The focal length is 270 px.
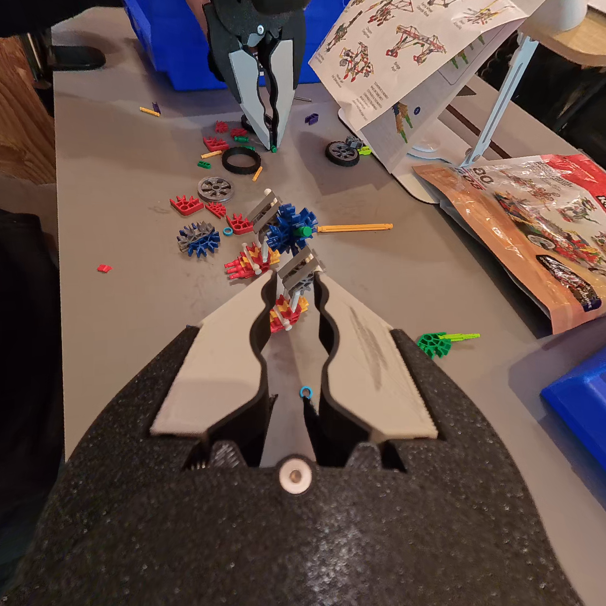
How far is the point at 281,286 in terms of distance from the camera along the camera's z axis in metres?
0.215

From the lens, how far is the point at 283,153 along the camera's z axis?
346 mm

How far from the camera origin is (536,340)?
0.260 metres

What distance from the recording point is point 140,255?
239 mm

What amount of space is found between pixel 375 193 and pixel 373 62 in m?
0.123

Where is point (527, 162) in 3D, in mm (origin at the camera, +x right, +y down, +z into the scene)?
(340, -214, 417)

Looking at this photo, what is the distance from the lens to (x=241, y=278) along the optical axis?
24.3 cm

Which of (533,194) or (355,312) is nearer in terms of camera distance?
(355,312)

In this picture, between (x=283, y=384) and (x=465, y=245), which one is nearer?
(x=283, y=384)

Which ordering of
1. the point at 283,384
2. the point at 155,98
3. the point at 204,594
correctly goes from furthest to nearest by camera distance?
the point at 155,98 > the point at 283,384 > the point at 204,594

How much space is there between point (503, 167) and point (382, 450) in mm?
490

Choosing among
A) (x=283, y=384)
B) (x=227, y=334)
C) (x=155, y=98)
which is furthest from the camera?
(x=155, y=98)

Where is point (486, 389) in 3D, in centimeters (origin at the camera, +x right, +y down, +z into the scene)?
(15.2, 7.1, 22.7)

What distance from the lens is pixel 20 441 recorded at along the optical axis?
0.230 meters

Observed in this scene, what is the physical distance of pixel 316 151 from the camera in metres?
0.360

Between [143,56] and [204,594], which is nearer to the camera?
[204,594]

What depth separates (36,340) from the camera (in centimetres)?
25.1

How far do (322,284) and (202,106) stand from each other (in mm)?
391

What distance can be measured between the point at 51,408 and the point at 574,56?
53.8 cm

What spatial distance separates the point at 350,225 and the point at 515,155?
0.348 metres

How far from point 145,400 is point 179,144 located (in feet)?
1.154

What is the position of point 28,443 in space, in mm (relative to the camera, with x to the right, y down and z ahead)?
(-245, 124, 235)

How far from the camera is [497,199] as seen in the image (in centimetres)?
35.1
